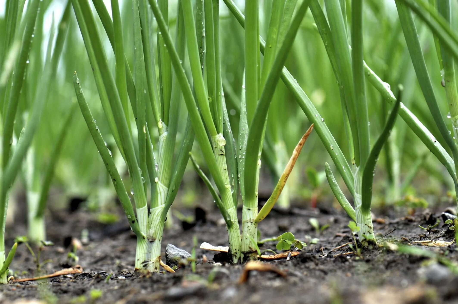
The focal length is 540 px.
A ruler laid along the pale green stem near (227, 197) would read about 80 millimeters.
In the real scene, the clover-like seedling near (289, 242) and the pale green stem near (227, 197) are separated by 51 millimeters, point to point.
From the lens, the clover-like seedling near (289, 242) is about 346 millimeters away.
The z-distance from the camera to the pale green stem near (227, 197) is 333 millimeters.
